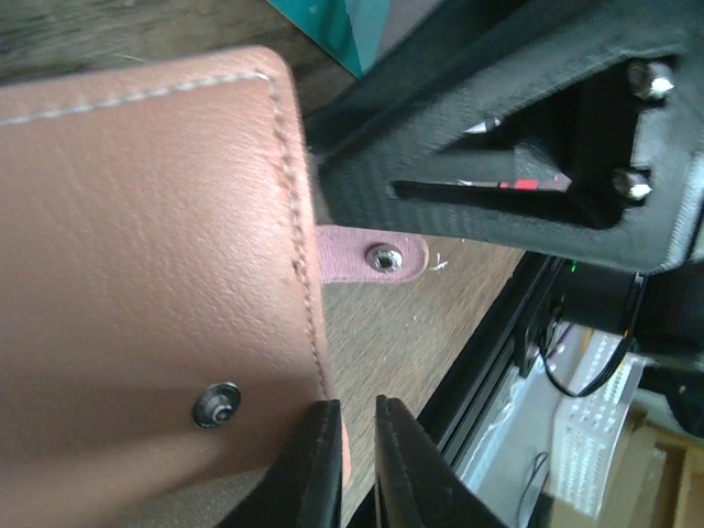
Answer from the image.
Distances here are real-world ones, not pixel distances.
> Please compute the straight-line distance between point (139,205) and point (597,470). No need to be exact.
Approximately 78 centimeters.
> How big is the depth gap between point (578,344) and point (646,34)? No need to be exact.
Point (578,344) is farther by 57 centimeters.
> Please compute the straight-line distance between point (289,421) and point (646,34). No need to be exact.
~9 centimeters
